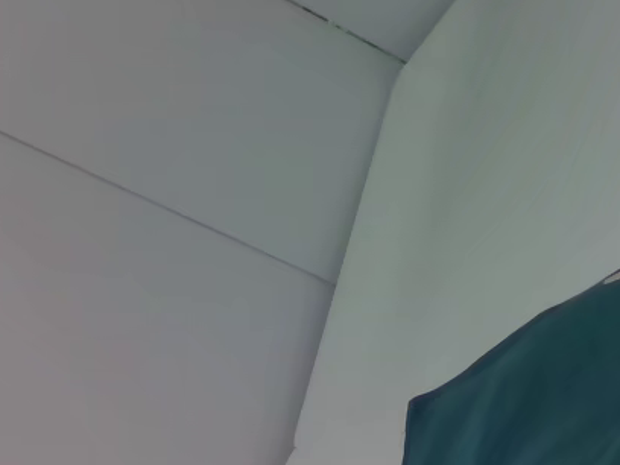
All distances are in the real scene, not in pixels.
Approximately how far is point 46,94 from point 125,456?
0.429 meters

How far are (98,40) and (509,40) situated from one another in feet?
1.728

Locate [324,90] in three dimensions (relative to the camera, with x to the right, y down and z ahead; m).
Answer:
(0.019, -0.195, 1.253)

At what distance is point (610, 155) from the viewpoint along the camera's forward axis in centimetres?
58.7

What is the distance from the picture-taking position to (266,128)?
1.193 metres

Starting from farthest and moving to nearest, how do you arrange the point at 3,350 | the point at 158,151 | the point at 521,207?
the point at 158,151 > the point at 3,350 > the point at 521,207

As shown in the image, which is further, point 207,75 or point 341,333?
point 207,75

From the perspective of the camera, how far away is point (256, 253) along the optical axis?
111.3 centimetres

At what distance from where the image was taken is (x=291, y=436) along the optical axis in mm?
1027

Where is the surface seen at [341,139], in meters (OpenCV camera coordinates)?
(0.042, -0.126, 1.230)

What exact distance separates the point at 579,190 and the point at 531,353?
0.117 meters

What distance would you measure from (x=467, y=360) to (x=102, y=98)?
637 millimetres

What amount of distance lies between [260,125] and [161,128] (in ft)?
0.427

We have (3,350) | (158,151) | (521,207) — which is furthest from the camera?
(158,151)

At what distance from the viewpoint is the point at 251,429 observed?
1.016 meters

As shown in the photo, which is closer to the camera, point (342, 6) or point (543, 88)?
point (543, 88)

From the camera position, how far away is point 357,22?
1.275 meters

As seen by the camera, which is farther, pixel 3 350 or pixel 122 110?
pixel 122 110

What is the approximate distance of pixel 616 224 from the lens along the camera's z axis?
1.780 feet

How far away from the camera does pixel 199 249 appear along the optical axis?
42.81 inches

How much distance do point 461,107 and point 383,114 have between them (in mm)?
326

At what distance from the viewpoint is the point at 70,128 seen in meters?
1.092

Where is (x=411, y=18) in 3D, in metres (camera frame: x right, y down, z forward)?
(0.138, -0.293, 1.246)
